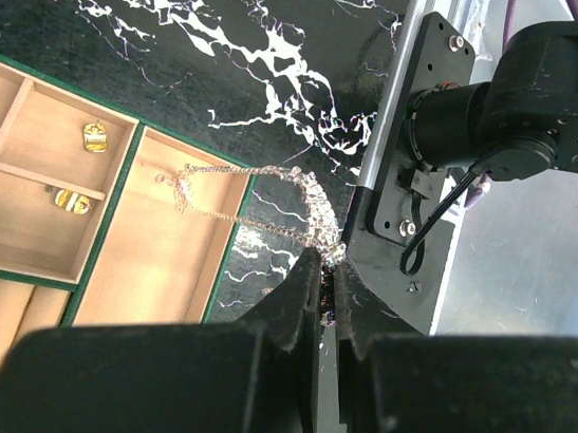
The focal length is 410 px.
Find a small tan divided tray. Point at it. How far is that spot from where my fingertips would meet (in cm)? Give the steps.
Where the fingertips would meet: at (330, 261), depth ≈ 14.9 cm
Small tan divided tray: at (154, 267), depth ≈ 22.8 cm
Forward = object depth − fingertip depth = 22.8 − 14.9 = 7.9 cm
Right of the fingertips ≈ -9.8 cm
Down from the fingertips ≈ 1.4 cm
Distance = √(forward² + right² + down²) = √(7.9² + (-9.8)² + 1.4²) = 12.7 cm
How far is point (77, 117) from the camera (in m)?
0.202
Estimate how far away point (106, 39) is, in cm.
21.2
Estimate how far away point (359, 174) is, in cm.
32.5
